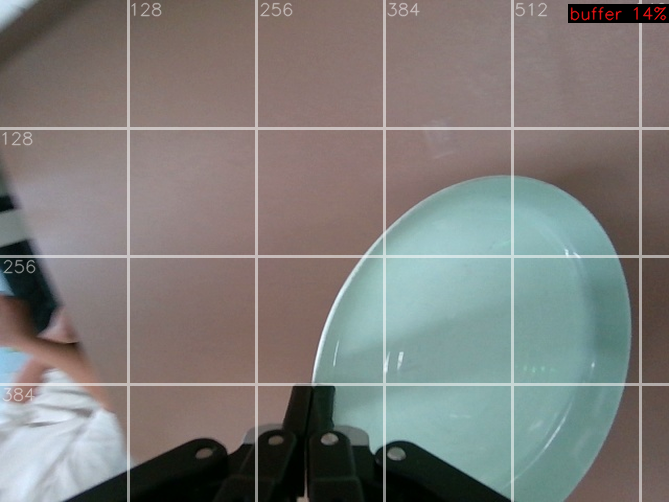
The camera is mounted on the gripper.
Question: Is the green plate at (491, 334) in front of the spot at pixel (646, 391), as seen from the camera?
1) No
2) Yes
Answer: 2

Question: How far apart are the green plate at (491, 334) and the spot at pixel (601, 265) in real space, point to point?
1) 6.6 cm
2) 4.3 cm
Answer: 1

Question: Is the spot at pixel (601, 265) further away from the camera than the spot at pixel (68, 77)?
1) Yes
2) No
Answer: 2

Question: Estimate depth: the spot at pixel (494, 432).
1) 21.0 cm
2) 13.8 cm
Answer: 1

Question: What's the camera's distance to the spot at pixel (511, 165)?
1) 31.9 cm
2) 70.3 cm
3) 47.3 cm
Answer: 1

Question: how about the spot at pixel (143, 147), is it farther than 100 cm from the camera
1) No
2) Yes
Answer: 1

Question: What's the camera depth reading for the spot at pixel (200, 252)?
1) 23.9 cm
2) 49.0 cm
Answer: 2

